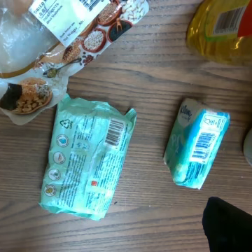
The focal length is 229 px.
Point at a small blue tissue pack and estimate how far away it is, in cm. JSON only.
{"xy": [197, 143], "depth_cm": 19.5}
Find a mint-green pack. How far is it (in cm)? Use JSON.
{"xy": [87, 164], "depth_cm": 22.9}
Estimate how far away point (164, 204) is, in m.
0.273
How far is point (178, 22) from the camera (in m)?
0.210
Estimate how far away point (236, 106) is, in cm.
23.6
